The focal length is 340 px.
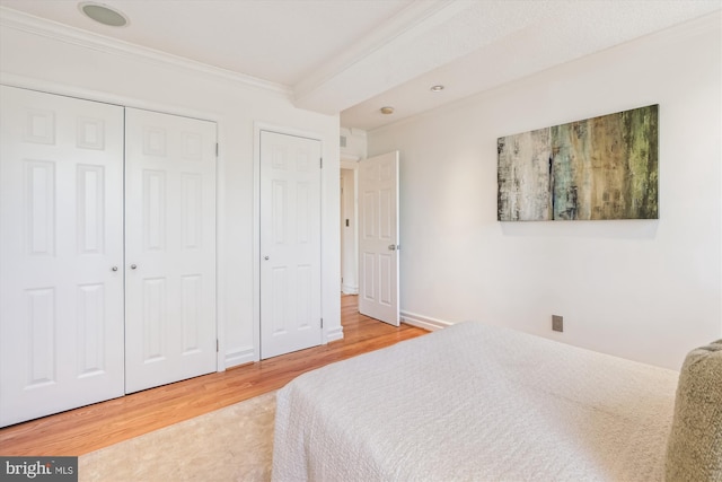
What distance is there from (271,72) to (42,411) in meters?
2.76

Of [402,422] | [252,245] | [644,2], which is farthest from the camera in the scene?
[252,245]

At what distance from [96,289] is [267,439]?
1498mm

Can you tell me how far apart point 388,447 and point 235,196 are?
7.75 ft

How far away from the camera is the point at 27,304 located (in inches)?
79.4

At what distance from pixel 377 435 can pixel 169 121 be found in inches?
99.4

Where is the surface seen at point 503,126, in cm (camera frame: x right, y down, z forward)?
(127, -102, 302)

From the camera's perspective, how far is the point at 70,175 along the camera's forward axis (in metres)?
2.10

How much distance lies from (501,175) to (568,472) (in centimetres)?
262

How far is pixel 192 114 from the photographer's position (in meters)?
2.55

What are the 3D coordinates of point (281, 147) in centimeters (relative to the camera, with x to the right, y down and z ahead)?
(-70, -83, 299)

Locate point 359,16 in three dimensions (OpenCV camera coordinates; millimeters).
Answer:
(-10, -1302, 1964)

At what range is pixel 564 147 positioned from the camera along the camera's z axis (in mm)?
2604

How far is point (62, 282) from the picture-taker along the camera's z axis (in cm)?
211

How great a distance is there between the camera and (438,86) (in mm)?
2984

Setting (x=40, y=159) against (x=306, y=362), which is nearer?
(x=40, y=159)

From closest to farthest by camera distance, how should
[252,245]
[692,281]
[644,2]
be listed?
1. [644,2]
2. [692,281]
3. [252,245]

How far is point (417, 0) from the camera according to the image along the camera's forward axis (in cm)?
182

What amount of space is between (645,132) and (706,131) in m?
0.29

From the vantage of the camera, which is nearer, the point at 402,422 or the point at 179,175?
the point at 402,422

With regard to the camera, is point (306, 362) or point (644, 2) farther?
point (306, 362)

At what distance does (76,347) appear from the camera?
216cm

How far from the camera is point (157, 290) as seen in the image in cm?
245
